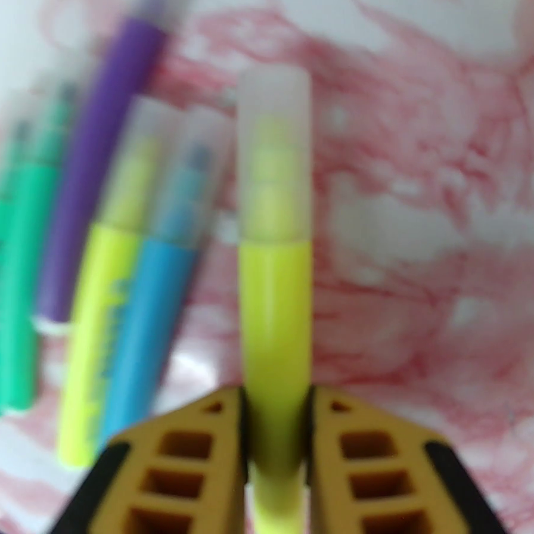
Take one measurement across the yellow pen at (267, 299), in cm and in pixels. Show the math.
True size ≈ 1.4 cm
Endpoints: (240, 299), (311, 299)
Apparent size = 311 − 240 = 71 px
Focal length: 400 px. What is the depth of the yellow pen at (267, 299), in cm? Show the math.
Depth = focal length × true size / apparent size = 400 × 1.4 / 71 = 7.9 cm
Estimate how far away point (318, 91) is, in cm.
10.5
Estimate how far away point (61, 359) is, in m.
0.116
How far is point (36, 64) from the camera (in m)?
0.113
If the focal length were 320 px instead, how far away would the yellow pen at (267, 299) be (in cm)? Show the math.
Depth = focal length × true size / apparent size = 320 × 1.4 / 71 = 6.3 cm
